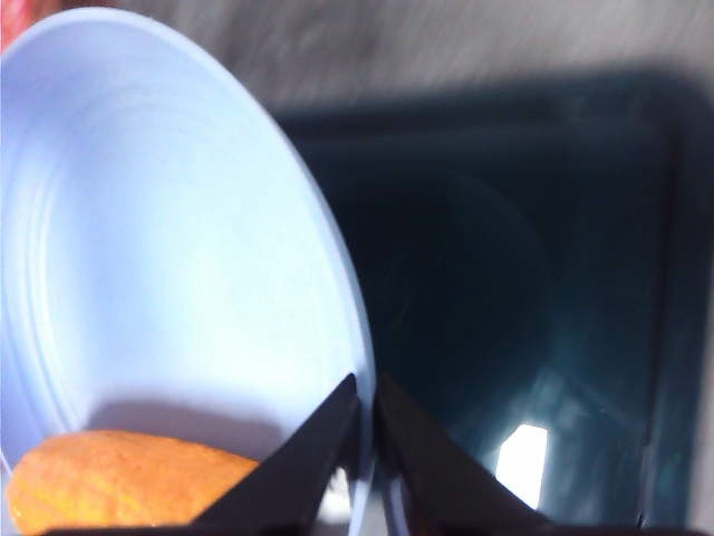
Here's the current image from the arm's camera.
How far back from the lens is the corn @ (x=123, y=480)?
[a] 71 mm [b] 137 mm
b
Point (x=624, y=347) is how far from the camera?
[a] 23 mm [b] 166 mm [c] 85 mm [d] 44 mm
b
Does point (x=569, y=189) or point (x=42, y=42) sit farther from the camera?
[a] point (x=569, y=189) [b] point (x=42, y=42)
a
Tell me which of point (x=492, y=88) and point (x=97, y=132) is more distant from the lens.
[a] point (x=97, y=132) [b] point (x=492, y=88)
b
